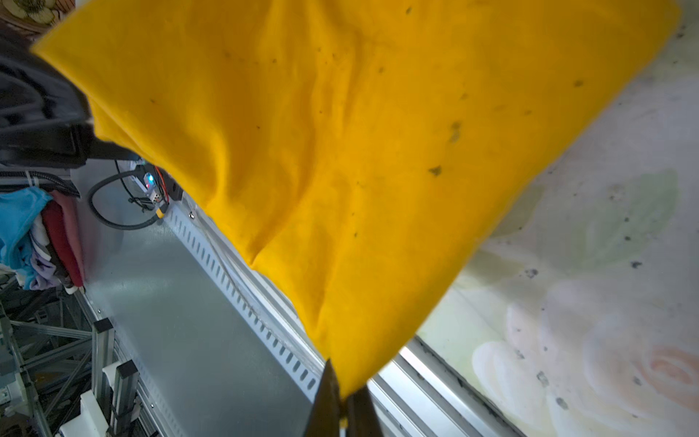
Need to know how much deeper the spot at (257,300) is than the spot at (442,355).
A. 0.021 metres B. 0.094 metres C. 0.044 metres
=> B.
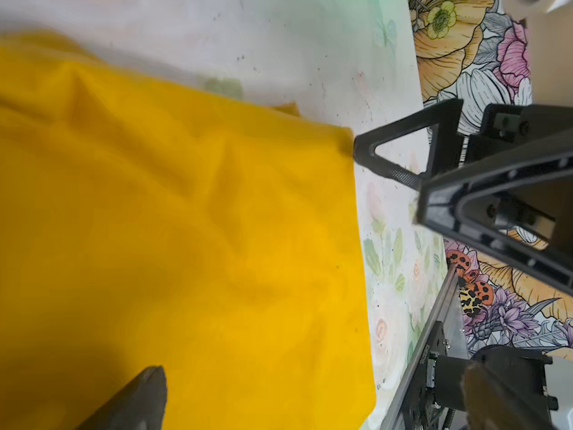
Need to know how much deeper the spot at (269,36) is than the spot at (87,424).
A. 0.149 metres B. 0.241 metres
=> A.
